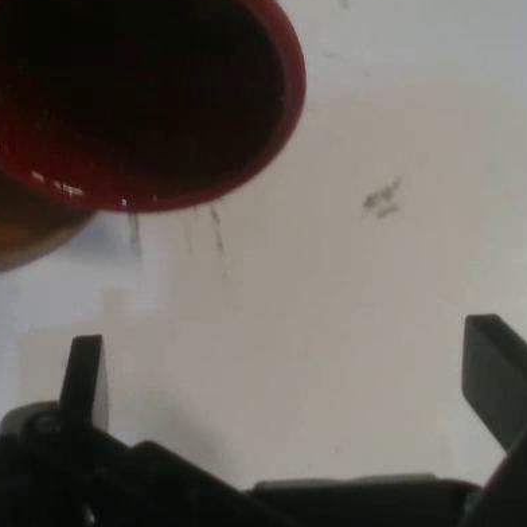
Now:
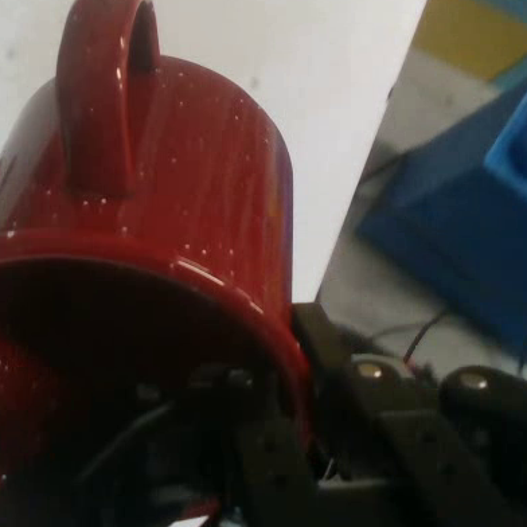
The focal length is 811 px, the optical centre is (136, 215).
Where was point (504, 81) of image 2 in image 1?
out of view
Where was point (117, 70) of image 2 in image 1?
out of view
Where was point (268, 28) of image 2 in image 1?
out of view
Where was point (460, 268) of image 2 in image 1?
out of view
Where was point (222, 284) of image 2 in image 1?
moved
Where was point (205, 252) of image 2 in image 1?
moved
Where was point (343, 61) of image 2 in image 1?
out of view
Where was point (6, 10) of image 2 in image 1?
hidden
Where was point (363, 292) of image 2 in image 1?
out of view
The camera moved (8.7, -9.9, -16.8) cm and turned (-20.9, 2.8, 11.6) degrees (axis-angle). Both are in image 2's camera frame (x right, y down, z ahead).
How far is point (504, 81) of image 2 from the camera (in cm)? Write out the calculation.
In image 1: out of view, so can't triangulate
Estimated depth ≈ 116.6 cm
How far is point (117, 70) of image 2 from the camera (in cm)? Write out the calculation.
In image 1: out of view, so can't triangulate
Estimated depth ≈ 14.1 cm
